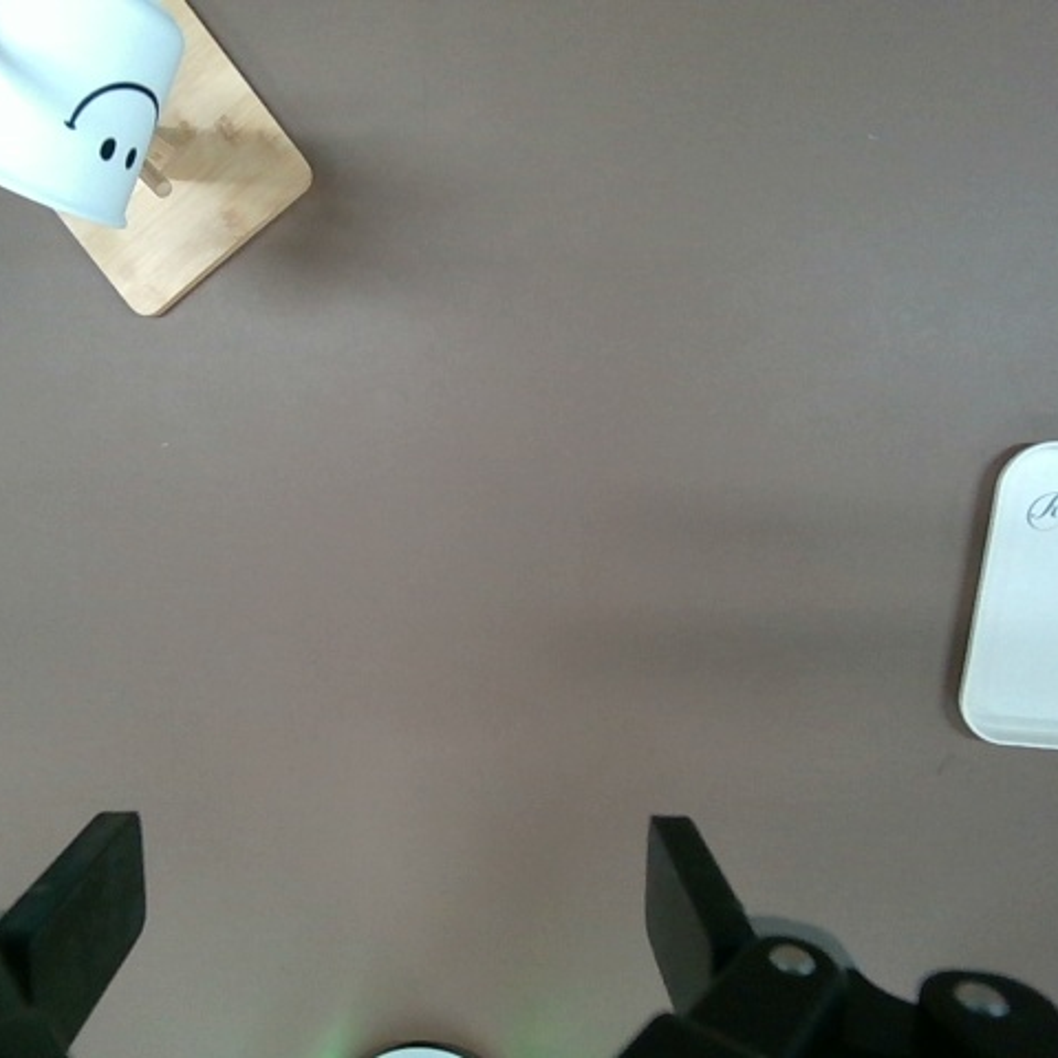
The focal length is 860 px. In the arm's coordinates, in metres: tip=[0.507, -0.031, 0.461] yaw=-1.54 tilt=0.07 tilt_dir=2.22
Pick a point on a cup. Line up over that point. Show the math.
Cup: pixel (54, 126)
Where the gripper would land: (474, 540)
Offset right in the picture ≈ -0.145 m
Offset up in the picture ≈ 0.198 m
Picture right, in the arm's axes = (cos(yaw), sin(yaw)) = (cos(-1.54), sin(-1.54)) = (0.031, -1.000)
Picture up, in the arm's axes = (-sin(yaw), cos(yaw)) = (1.000, 0.031)
Move = offset right × picture right + offset up × picture up = -0.145 × (0.031, -1.000) + 0.198 × (1.000, 0.031) = (0.194, 0.151) m
New position = tip + move = (0.507, -0.031) + (0.194, 0.151) = (0.701, 0.120) m
Distance to move = √(0.194² + 0.151²) = 0.246 m
Lined up before the move (within 0.02 m)? 0.246 ≥ 0.02, so no
